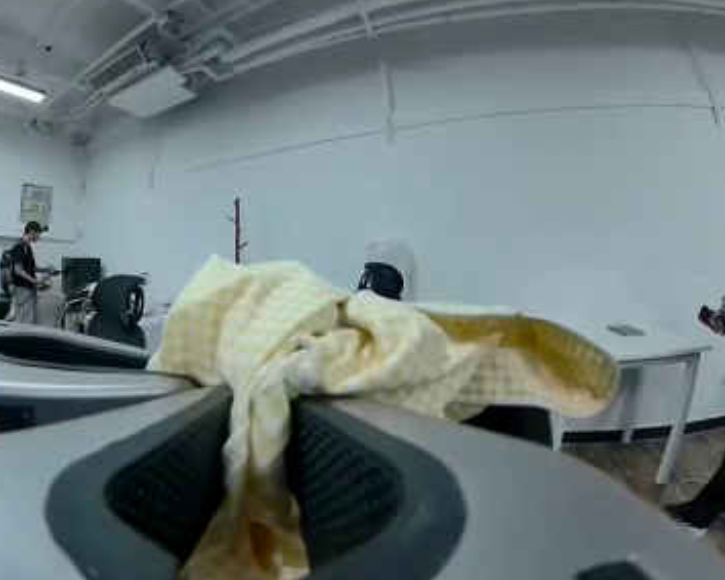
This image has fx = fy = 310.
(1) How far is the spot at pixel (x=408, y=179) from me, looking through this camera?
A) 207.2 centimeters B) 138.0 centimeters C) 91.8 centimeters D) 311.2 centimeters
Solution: A
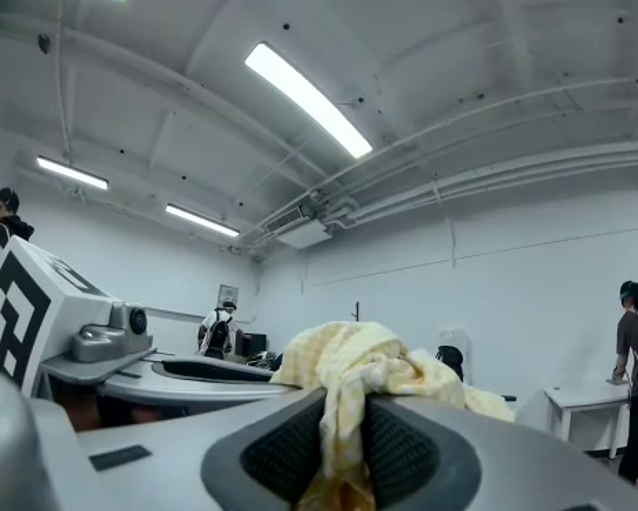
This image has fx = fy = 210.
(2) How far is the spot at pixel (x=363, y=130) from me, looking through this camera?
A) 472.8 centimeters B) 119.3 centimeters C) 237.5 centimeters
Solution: C
